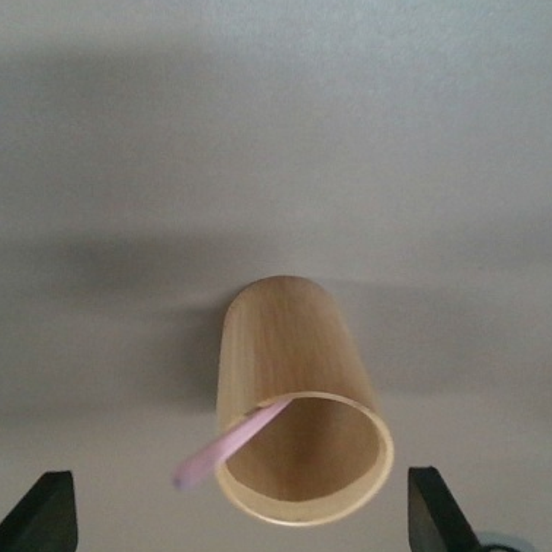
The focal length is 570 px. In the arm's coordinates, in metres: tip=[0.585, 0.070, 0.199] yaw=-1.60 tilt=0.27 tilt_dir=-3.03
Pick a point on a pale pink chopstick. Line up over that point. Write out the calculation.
Pale pink chopstick: at (200, 463)
Going straight down, the gripper lands at: (246, 246)
Offset right in the image ≈ -0.013 m
Offset up in the image ≈ -0.001 m
Image right, in the arm's axes = (cos(yaw), sin(yaw)) = (cos(-1.60), sin(-1.60)) = (-0.029, -1.000)
Image up, in the arm's axes = (-sin(yaw), cos(yaw)) = (1.000, -0.029)
Move = offset right * image right + offset up * image up = -0.013 * (-0.029, -1.000) + (-0.001) * (1.000, -0.029) = (-0.001, 0.013) m
New position = tip + move = (0.585, 0.070) + (-0.001, 0.013) = (0.584, 0.083) m
Length of the move = sqrt((-0.001)^2 + 0.013^2) = 0.013 m
Lined up before the move (within 0.02 m)? 0.013 < 0.02, so yes
